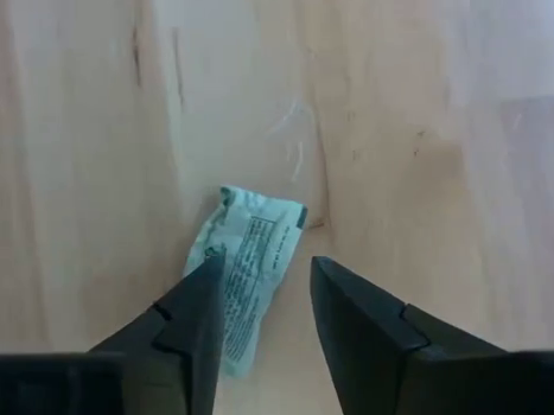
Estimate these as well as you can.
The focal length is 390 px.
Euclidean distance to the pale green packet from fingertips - 1.5cm
